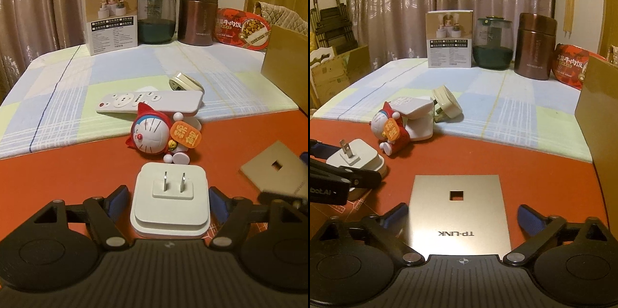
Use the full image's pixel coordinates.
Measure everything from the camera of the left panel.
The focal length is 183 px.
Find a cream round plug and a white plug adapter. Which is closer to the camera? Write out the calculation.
Cream round plug: pixel (184, 82), depth ≈ 23.3 cm
White plug adapter: pixel (169, 205), depth ≈ 12.2 cm
Depths: 12.2 < 23.3
Closer to the camera: white plug adapter
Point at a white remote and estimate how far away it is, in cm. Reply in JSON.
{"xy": [150, 102], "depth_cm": 20.4}
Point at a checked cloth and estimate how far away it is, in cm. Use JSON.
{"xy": [52, 100], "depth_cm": 26.2}
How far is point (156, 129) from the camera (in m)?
0.173
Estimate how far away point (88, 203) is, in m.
0.094
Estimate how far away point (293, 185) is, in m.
0.168
